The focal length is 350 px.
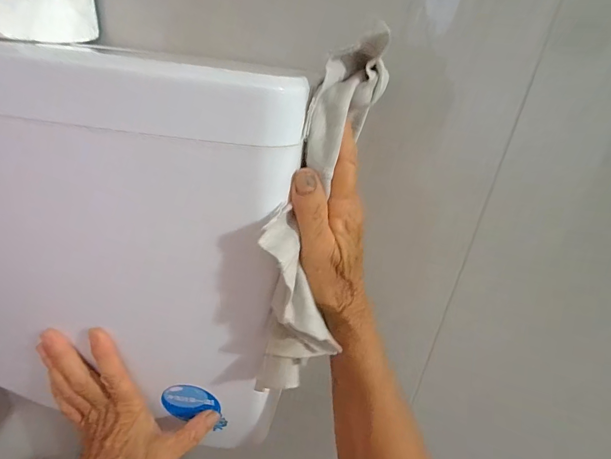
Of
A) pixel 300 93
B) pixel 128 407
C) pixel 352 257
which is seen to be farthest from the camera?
pixel 128 407

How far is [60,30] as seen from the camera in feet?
0.869

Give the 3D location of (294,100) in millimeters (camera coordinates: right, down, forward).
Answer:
(-6, -77, 210)

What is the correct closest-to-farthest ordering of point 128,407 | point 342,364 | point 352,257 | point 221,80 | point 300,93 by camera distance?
point 221,80 < point 300,93 < point 352,257 < point 342,364 < point 128,407

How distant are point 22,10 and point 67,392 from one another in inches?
11.62

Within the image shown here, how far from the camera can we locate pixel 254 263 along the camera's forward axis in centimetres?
23.8

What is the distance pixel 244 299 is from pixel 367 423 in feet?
0.413

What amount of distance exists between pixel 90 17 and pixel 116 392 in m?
0.308

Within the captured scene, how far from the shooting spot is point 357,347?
254mm

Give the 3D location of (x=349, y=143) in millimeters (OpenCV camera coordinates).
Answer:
(28, -56, 229)

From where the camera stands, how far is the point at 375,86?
228mm

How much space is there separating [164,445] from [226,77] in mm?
295

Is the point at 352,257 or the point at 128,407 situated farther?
the point at 128,407

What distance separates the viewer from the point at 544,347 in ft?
2.105

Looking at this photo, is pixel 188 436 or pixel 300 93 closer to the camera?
pixel 300 93

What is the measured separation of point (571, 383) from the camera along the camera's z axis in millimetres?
581

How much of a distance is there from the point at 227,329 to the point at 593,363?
23.38 inches

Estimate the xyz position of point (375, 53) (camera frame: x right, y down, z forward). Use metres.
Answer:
(0.042, -0.105, 0.213)

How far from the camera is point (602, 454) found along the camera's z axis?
0.582 m

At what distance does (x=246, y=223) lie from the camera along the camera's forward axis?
22.6 centimetres

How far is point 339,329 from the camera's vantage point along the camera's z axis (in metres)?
0.259

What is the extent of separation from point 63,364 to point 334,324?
23.2 centimetres

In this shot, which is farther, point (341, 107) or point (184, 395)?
point (184, 395)
